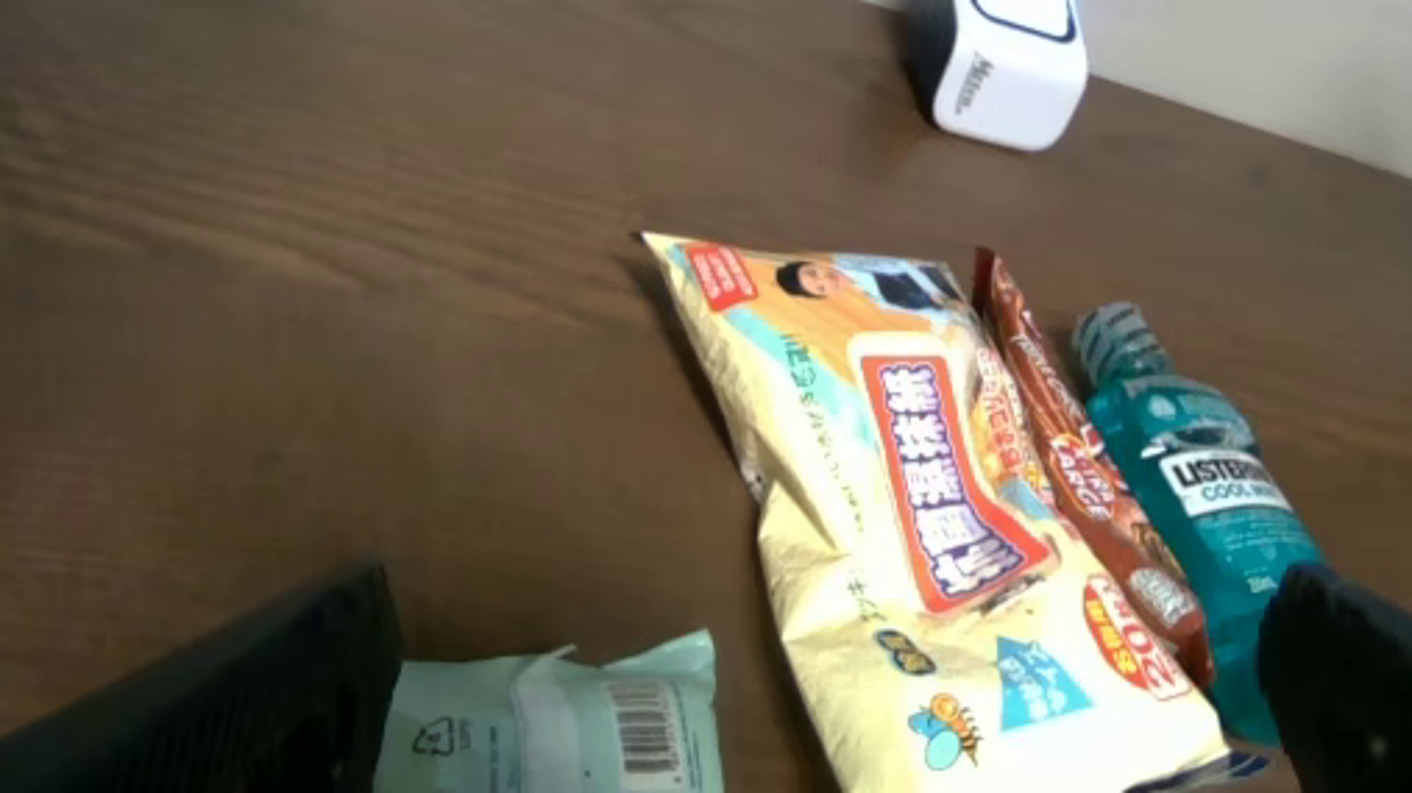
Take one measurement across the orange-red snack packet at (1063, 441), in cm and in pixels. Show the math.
Physical size ≈ 15.6 cm
Opposite edges: (975, 287), (1203, 686)
Apparent size = √((1203 − 975)² + (686 − 287)²) = 460 px
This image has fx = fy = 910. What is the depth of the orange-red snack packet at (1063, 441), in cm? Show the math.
Distance = focal length × physical size ÷ apparent size = 910 × 15.6 ÷ 460 = 30.9 cm
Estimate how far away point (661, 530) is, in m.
0.27
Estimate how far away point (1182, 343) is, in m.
0.45
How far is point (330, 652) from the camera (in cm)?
8.3
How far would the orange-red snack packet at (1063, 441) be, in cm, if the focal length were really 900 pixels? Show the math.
Distance = focal length × physical size ÷ apparent size = 900 × 15.6 ÷ 460 = 30.5 cm
